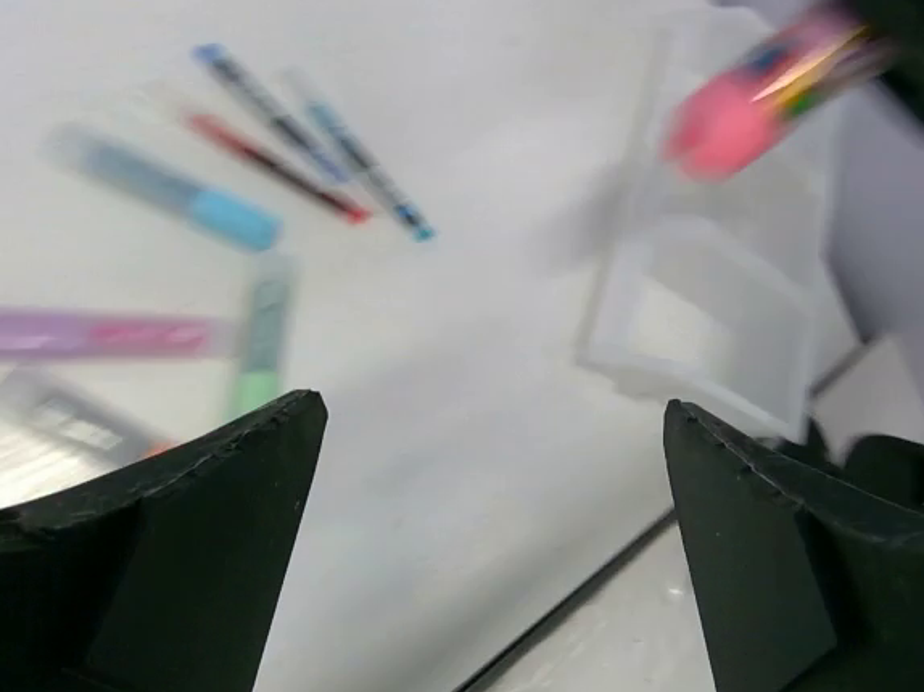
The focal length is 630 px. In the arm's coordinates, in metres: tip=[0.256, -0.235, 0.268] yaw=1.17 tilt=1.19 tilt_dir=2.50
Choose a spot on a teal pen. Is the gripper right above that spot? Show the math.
Teal pen: pixel (255, 388)
Where the gripper would land: (286, 457)
Offset right in the picture ≈ -0.021 m
Offset up in the picture ≈ 0.037 m
Picture right, in the arm's axes = (cos(yaw), sin(yaw)) = (cos(1.17), sin(1.17)) = (0.390, 0.921)
Picture up, in the arm's axes = (-sin(yaw), cos(yaw)) = (-0.921, 0.390)
Move = offset right · picture right + offset up · picture up = -0.021 · (0.390, 0.921) + 0.037 · (-0.921, 0.390) = (-0.042, -0.005) m
New position = tip + move = (0.256, -0.235) + (-0.042, -0.005) = (0.214, -0.240) m
Length of the move = √((-0.042)² + (-0.005)²) = 0.042 m
Lined up (within 0.02 m)? 0.042 ≥ 0.02, so no
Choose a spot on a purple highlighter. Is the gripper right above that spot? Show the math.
Purple highlighter: pixel (34, 333)
Where the gripper would land: (286, 457)
Offset right in the picture ≈ -0.126 m
Offset up in the picture ≈ 0.055 m
Picture right, in the arm's axes = (cos(yaw), sin(yaw)) = (cos(1.17), sin(1.17)) = (0.390, 0.921)
Picture up, in the arm's axes = (-sin(yaw), cos(yaw)) = (-0.921, 0.390)
Move = offset right · picture right + offset up · picture up = -0.126 · (0.390, 0.921) + 0.055 · (-0.921, 0.390) = (-0.100, -0.095) m
New position = tip + move = (0.256, -0.235) + (-0.100, -0.095) = (0.156, -0.330) m
Length of the move = √((-0.100)² + (-0.095)²) = 0.138 m
Lined up (within 0.02 m)? 0.138 ≥ 0.02, so no
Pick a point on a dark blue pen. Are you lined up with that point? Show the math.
Dark blue pen: pixel (242, 84)
Where the gripper would land: (286, 457)
Offset right in the picture ≈ -0.048 m
Offset up in the picture ≈ 0.224 m
Picture right, in the arm's axes = (cos(yaw), sin(yaw)) = (cos(1.17), sin(1.17)) = (0.390, 0.921)
Picture up, in the arm's axes = (-sin(yaw), cos(yaw)) = (-0.921, 0.390)
Move = offset right · picture right + offset up · picture up = -0.048 · (0.390, 0.921) + 0.224 · (-0.921, 0.390) = (-0.225, 0.043) m
New position = tip + move = (0.256, -0.235) + (-0.225, 0.043) = (0.031, -0.192) m
Length of the move = √((-0.225)² + 0.043²) = 0.229 m
Lined up (within 0.02 m)? 0.229 ≥ 0.02, so no
